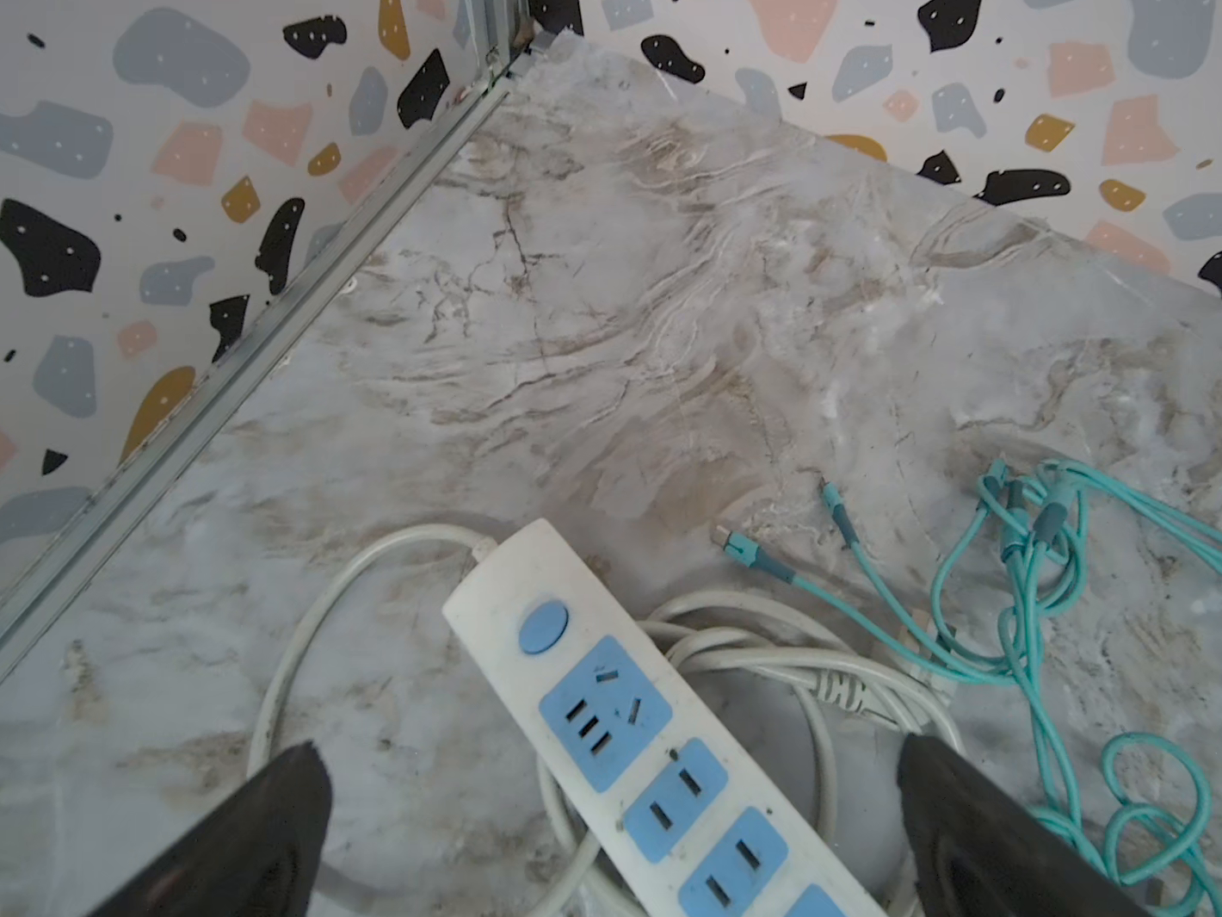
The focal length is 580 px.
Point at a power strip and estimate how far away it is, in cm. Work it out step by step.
Location: (725, 864)
Edge pixels: (593, 831), (720, 723)
Span in the image = sqrt((720 - 593)**2 + (831 - 723)**2) = 167 px
True span ~ 5.0 cm
Depth = focal length * true span / span in the image = 580 * 5.0 / 167 = 17.4 cm
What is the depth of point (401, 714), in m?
0.229
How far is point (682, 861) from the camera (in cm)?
17.1
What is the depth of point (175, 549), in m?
0.250
